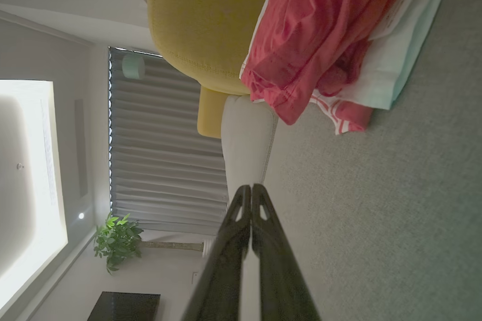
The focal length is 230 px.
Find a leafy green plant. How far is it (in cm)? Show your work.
Position in the image: (117, 235)
Opposite edges: (106, 220), (127, 258)
Size in the image = √((127 - 106)² + (258 - 220)²) = 43 px
Physical size ≈ 67.0 cm
Depth = focal length × physical size / size in the image = 230 × 67.0 / 43 = 358.4 cm
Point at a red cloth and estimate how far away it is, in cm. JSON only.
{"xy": [317, 23], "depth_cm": 14.3}
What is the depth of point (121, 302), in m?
2.741
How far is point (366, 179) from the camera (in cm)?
17.0
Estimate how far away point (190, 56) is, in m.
0.498
